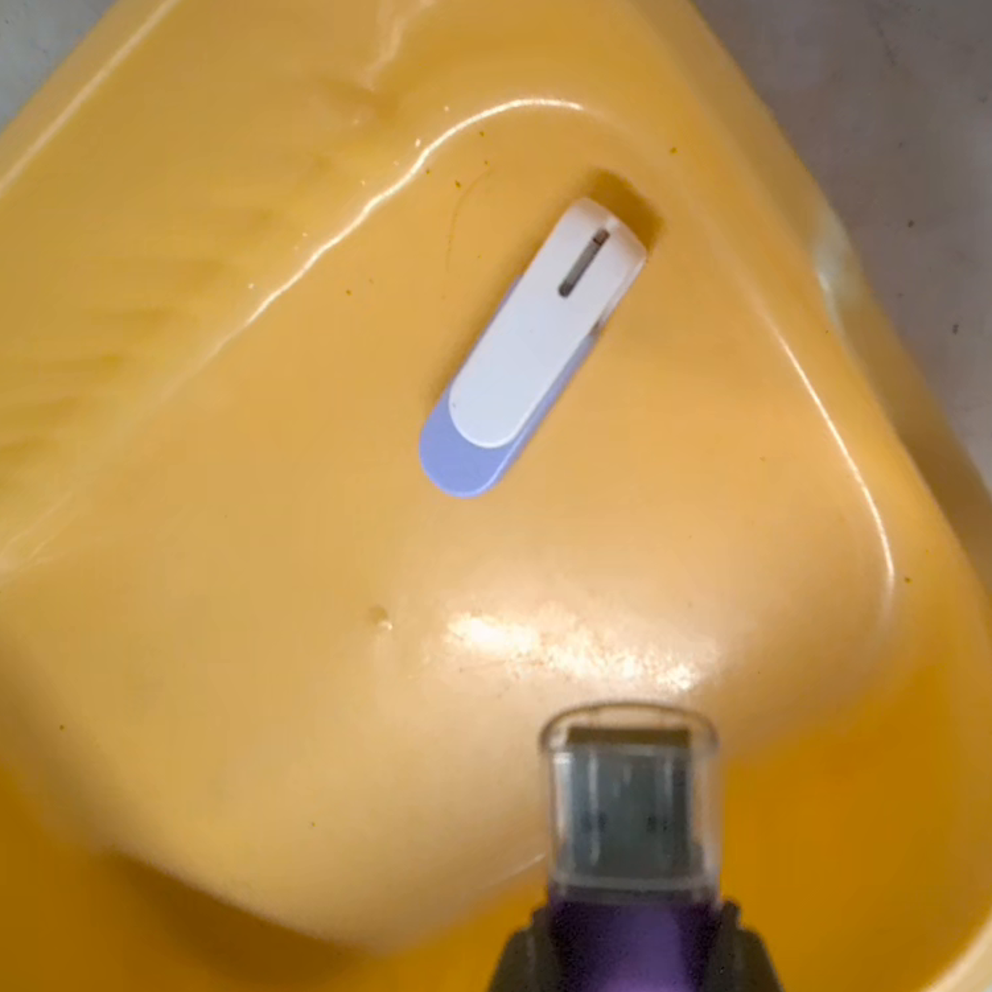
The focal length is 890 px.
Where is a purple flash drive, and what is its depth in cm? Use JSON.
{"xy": [632, 799], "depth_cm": 7.9}
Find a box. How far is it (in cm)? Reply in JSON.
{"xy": [141, 595], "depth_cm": 20.4}
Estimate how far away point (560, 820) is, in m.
0.080
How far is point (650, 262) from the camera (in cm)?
16.5
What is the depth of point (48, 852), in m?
0.202
